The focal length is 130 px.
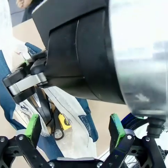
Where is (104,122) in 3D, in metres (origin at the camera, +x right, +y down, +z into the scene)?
(0.081, 0.149, 0.477)

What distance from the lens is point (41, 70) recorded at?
0.330 feet

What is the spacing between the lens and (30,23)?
415 millimetres

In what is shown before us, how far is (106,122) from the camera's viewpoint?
0.48m

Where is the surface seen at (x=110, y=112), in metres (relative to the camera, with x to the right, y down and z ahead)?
(0.108, 0.112, 0.494)

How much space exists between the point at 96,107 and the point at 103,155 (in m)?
0.21

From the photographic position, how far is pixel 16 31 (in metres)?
0.39

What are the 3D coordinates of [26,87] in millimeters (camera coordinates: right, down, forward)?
(-52, 3, 108)

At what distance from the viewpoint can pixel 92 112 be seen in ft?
1.52

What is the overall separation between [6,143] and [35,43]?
40.2cm

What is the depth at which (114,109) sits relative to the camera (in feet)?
1.64

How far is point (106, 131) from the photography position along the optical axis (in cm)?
47.8

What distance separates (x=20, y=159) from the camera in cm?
34.4

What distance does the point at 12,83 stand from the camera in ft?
0.35
